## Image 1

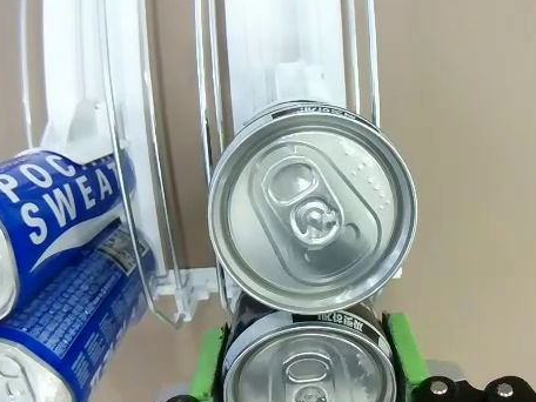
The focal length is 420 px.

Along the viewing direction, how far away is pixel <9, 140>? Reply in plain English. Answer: The estimated depth of pixel <9, 140> from the camera is 24.7 cm.
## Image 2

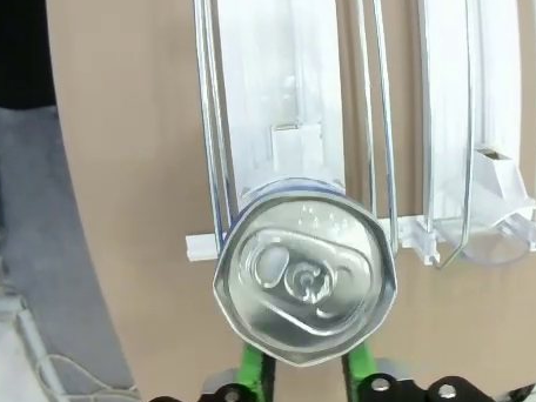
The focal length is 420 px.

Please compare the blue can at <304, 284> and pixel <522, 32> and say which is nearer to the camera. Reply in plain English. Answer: Of the two, the blue can at <304, 284> and pixel <522, 32>, the one nearest the camera is the blue can at <304, 284>.
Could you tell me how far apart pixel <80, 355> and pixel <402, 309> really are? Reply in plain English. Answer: The distance separating pixel <80, 355> and pixel <402, 309> is roughly 142.5 cm.
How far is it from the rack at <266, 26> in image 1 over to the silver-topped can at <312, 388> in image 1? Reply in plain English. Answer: The estimated distance from the silver-topped can at <312, 388> in image 1 to the rack at <266, 26> in image 1 is 18.9 cm.
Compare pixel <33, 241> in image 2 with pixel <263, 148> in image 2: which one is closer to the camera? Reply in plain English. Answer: For pixel <33, 241> in image 2 versus pixel <263, 148> in image 2, closer to the camera is pixel <263, 148> in image 2.
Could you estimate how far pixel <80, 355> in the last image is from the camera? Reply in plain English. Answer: The camera sees pixel <80, 355> in the last image at a depth of 137.2 cm.
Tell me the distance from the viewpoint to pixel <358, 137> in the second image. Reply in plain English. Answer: The camera is separated from pixel <358, 137> in the second image by 24.1 cm.
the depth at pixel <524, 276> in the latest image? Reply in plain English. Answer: Measured from the camera, pixel <524, 276> in the latest image is 27.1 cm away.
